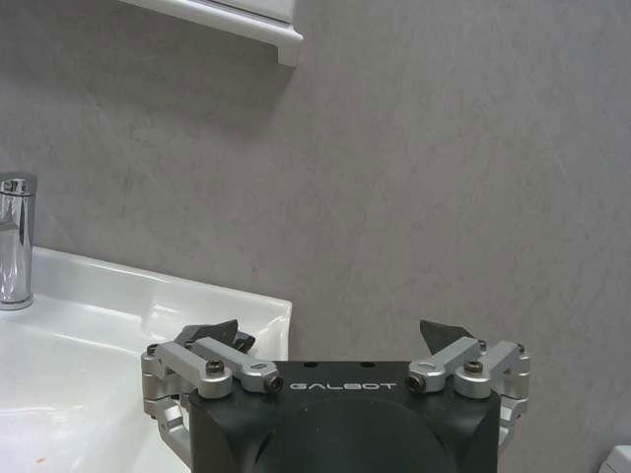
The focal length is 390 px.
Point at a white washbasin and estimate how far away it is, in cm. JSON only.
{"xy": [73, 418], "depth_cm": 47.9}
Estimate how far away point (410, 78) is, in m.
0.59
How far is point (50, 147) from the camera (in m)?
0.57
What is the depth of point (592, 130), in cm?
62.0
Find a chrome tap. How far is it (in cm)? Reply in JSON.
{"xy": [18, 186], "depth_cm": 49.4}
